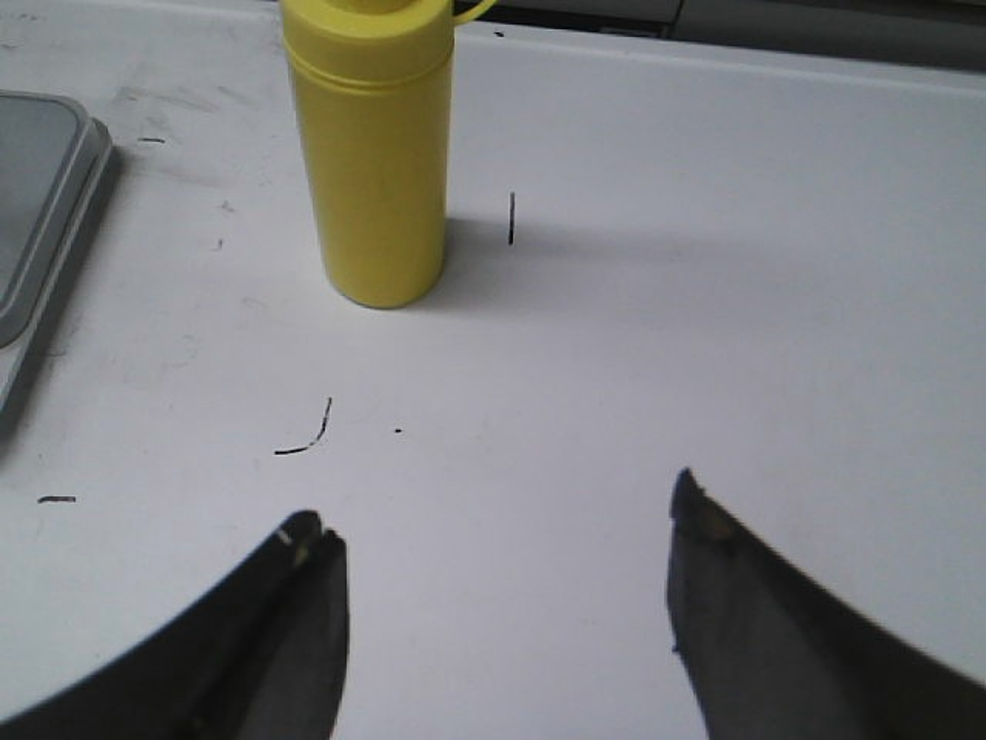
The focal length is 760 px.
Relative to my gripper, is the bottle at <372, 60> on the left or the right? Left.
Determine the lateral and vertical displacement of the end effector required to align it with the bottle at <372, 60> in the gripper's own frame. Left: 44 millimetres, up: 73 millimetres.
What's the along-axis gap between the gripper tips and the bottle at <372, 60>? Approx. 180 millimetres.
